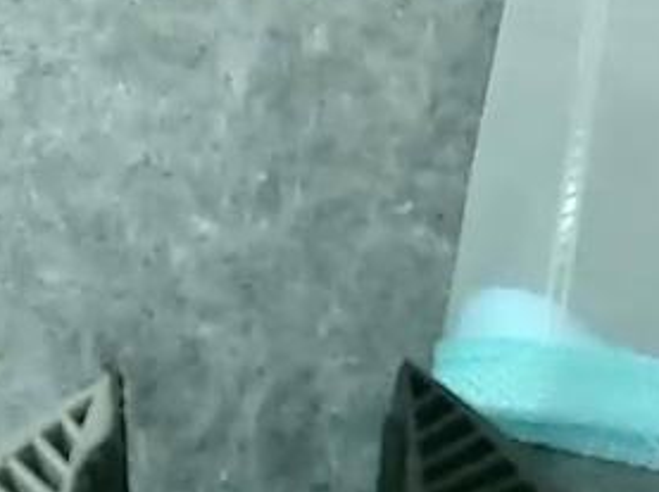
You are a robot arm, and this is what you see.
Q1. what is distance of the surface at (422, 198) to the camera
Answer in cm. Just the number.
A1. 17.6

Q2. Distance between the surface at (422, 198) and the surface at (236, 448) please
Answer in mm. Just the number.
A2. 50

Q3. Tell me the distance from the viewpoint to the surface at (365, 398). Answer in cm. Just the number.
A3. 16.7

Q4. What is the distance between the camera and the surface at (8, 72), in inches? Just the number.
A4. 6.9

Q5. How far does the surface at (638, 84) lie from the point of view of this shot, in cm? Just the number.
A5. 18.8

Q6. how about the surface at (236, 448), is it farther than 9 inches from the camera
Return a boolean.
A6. false

